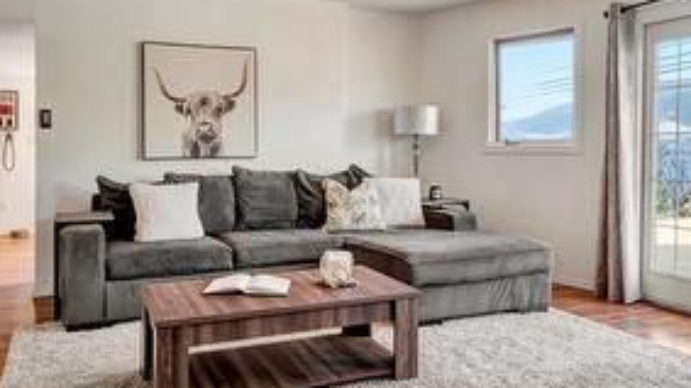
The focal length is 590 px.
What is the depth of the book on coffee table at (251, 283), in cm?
262.1
